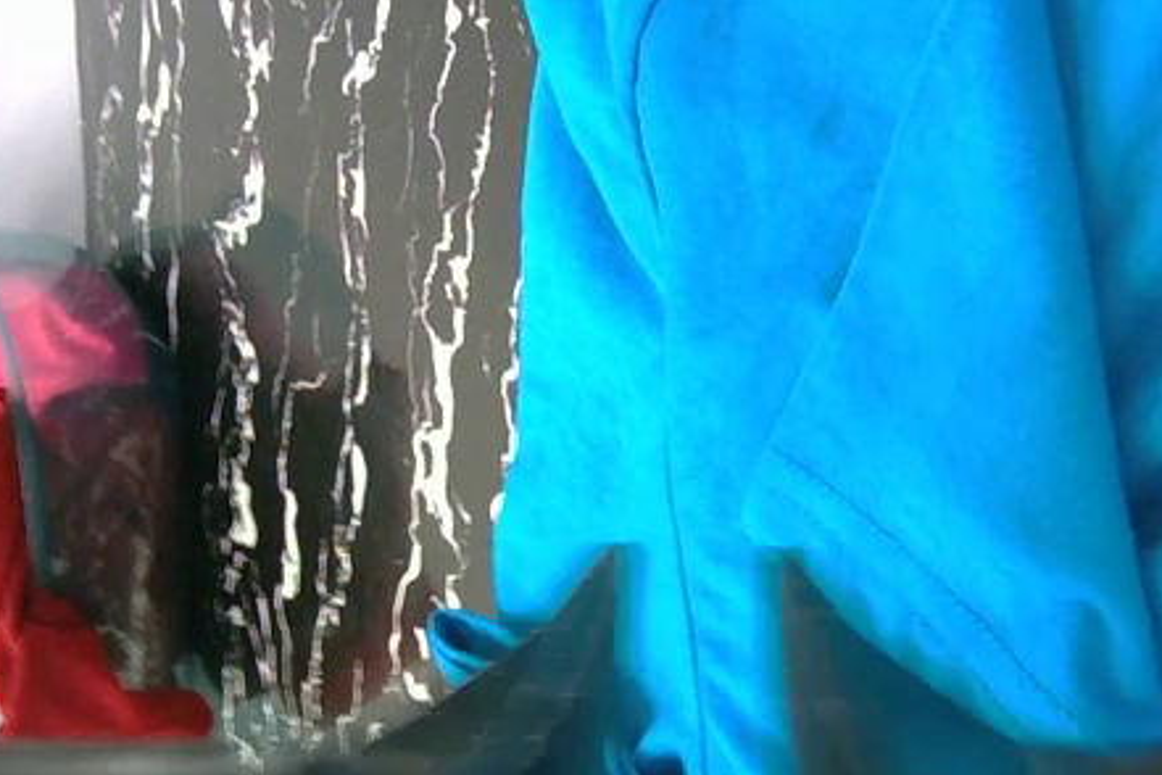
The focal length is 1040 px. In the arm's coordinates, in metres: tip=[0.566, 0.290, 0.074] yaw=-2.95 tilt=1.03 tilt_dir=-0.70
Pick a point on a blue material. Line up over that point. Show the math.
Blue material: pixel (1034, 196)
Going straight down, the gripper lands at: (861, 521)
Gap right in the image: about 0.030 m
Gap up in the image: about 0.052 m
Image right, in the arm's axes = (cos(yaw), sin(yaw)) = (cos(-2.95), sin(-2.95)) = (-0.982, -0.190)
Image up, in the arm's axes = (-sin(yaw), cos(yaw)) = (0.190, -0.982)
Move = gap right * image right + gap up * image up = 0.030 * (-0.982, -0.190) + 0.052 * (0.190, -0.982) = (-0.020, -0.057) m
New position = tip + move = (0.566, 0.290) + (-0.020, -0.057) = (0.546, 0.233) m
Length of the move = sqrt((-0.020)^2 + (-0.057)^2) = 0.060 m
Lined up before moving (within 0.02 m)? 0.060 >= 0.02, so no
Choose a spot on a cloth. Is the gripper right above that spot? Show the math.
Cloth: pixel (51, 684)
Going straight down, the gripper lands at: (861, 521)
Gap right in the image: about -0.383 m
Gap up in the image: about -0.123 m
Image right, in the arm's axes = (cos(yaw), sin(yaw)) = (cos(-2.95), sin(-2.95)) = (-0.982, -0.190)
Image up, in the arm's axes = (-sin(yaw), cos(yaw)) = (0.190, -0.982)
Move = gap right * image right + gap up * image up = -0.383 * (-0.982, -0.190) + (-0.123) * (0.190, -0.982) = (0.353, 0.194) m
New position = tip + move = (0.566, 0.290) + (0.353, 0.194) = (0.919, 0.484) m
Length of the move = sqrt(0.353^2 + 0.194^2) = 0.403 m
Lined up (within 0.02 m)? 0.403 >= 0.02, so no
